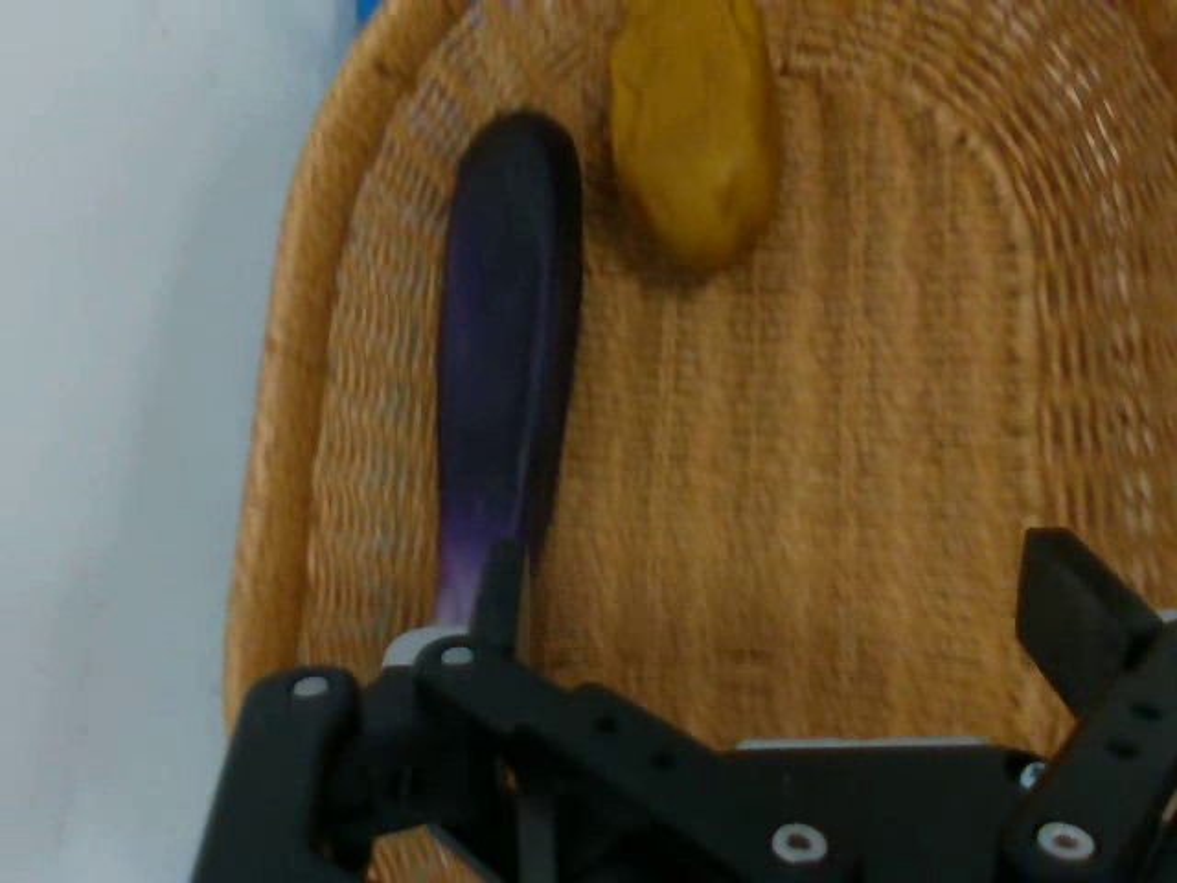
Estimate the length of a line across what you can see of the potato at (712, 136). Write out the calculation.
Physical size ≈ 5.0 cm
Edge pixels: (611, 136), (780, 136)
Apparent size = 780 - 611 = 169 px
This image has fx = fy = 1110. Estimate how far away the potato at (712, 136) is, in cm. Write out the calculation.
Distance from the camera = focal length · physical size / apparent size = 1110 · 5.0 / 169 = 32.8 cm
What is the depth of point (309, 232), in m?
0.344
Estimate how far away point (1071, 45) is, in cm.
31.6
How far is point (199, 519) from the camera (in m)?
0.413
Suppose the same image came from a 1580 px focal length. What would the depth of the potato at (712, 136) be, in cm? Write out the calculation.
Distance from the camera = focal length · physical size / apparent size = 1580 · 5.0 / 169 = 46.7 cm
